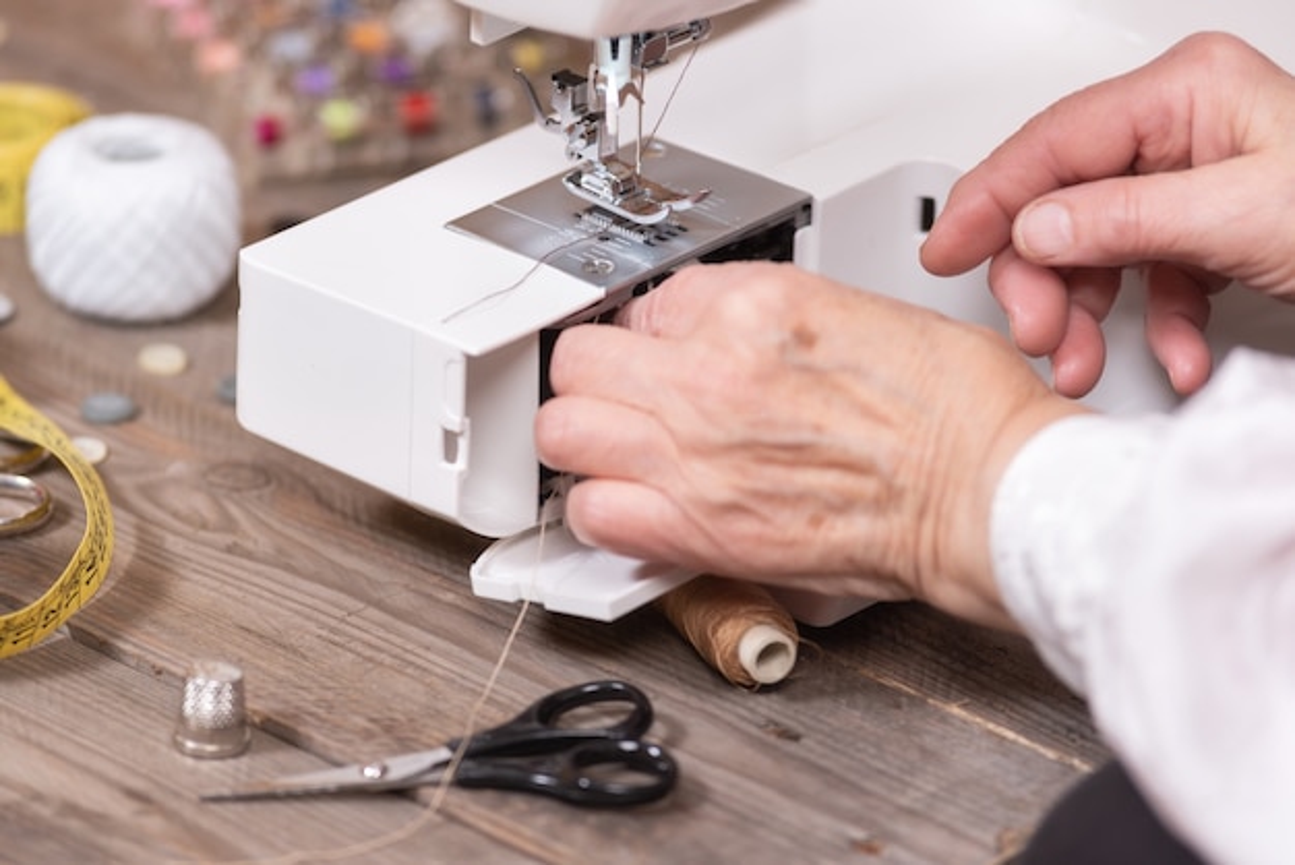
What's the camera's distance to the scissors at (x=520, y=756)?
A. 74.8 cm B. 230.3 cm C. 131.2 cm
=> A.
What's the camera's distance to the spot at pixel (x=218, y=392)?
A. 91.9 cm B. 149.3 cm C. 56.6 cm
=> A.
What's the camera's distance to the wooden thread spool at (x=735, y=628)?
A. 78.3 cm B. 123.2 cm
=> A.
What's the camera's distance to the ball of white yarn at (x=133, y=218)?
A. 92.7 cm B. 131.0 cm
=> A.
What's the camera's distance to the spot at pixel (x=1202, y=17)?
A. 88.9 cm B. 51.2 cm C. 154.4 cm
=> A.
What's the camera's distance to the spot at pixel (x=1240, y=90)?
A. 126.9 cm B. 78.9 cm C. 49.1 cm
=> B.
